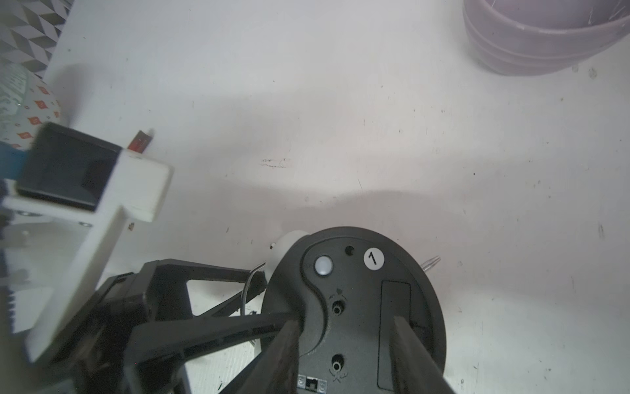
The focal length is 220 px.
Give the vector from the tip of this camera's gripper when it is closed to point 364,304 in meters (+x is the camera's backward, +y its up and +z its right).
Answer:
(-0.039, -0.006, 0.022)

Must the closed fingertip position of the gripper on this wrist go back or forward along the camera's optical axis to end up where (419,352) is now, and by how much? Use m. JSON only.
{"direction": "back", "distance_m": 0.024}

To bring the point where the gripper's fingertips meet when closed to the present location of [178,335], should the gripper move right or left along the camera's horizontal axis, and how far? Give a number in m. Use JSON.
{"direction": "left", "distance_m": 0.070}

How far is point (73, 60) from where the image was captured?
393 millimetres

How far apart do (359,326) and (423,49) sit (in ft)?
0.818

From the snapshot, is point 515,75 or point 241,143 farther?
point 241,143

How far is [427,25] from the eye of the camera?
0.231 meters

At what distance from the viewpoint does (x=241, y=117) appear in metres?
0.267

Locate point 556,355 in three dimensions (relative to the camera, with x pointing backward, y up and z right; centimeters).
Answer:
(-14.9, -9.5, 15.5)

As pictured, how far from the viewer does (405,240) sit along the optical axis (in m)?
0.189

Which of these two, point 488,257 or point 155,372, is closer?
point 155,372

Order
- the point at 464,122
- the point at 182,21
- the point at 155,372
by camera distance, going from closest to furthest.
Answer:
the point at 155,372 < the point at 464,122 < the point at 182,21

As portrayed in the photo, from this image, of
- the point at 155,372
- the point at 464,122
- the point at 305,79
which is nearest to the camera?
the point at 155,372

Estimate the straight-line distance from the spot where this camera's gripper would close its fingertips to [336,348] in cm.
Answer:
4.6

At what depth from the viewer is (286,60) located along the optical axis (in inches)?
10.63

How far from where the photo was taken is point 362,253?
14.1cm

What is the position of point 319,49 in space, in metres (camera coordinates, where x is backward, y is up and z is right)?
(-0.261, 0.173, -0.011)

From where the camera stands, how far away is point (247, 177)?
0.245 meters

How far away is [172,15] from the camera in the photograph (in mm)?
352

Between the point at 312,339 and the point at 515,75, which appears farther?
the point at 515,75

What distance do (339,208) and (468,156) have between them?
0.395ft

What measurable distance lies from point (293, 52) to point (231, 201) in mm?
186

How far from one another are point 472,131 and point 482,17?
0.254ft

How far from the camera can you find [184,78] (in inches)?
12.24

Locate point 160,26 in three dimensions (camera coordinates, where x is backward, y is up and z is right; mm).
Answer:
(-353, 268, -270)

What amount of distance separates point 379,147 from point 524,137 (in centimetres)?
11.7

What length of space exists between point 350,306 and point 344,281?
0.047 ft
